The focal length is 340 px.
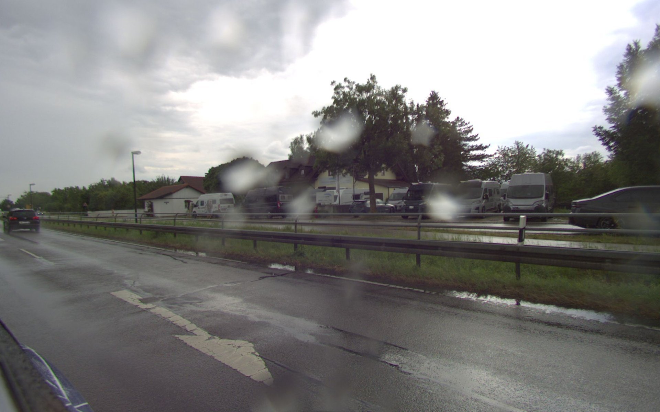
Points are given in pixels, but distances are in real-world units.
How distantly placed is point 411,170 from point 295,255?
148ft

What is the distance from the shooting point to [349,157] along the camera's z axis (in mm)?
27011

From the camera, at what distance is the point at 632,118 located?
23.4 m

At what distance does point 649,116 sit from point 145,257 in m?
32.1

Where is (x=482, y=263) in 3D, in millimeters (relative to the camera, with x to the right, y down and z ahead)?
(3545, 1284, 7710)

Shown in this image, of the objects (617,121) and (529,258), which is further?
(617,121)

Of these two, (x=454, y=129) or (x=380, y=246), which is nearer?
(x=380, y=246)

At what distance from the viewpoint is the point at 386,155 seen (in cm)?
2201

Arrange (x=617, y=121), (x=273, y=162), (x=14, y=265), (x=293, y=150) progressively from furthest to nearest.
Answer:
(x=293, y=150) → (x=273, y=162) → (x=617, y=121) → (x=14, y=265)

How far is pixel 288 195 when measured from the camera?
30727 millimetres

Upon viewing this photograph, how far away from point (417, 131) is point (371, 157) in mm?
3806

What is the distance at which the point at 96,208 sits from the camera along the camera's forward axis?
59.5 m

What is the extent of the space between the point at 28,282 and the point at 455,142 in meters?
55.7

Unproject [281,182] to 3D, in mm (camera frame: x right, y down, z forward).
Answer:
(-6130, -3128, 48415)

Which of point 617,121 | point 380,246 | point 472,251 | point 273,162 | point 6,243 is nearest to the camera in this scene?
point 472,251

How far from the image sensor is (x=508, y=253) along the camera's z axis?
20.2 feet

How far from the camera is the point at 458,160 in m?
59.4

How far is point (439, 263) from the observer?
8.06 meters

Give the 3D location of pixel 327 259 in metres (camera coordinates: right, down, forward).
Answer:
(0.05, 1.42, 9.16)

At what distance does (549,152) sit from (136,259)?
3206 cm

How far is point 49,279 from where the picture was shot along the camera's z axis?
24.4 ft

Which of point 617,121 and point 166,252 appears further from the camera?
point 617,121

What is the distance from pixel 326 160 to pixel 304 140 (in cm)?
5040
